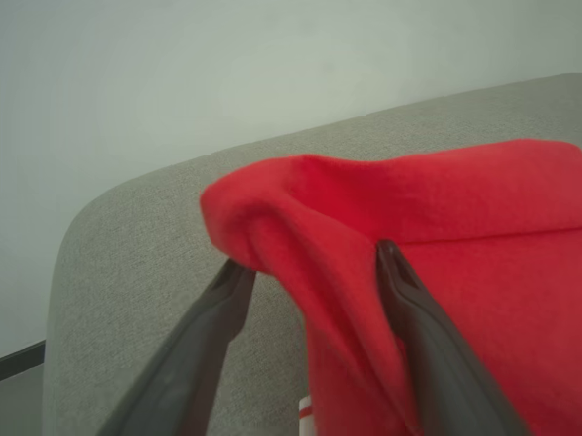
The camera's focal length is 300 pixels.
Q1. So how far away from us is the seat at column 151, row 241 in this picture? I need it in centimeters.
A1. I'd estimate 22.0 centimeters.

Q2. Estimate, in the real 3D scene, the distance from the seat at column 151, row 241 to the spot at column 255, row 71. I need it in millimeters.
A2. It's about 268 millimeters.

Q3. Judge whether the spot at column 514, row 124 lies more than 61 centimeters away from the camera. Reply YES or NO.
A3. NO

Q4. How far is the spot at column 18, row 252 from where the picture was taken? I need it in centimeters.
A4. About 43.0 centimeters.

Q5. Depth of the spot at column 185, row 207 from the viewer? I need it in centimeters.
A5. It's about 24.7 centimeters away.

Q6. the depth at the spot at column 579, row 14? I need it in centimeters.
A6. 48.5 centimeters or so.

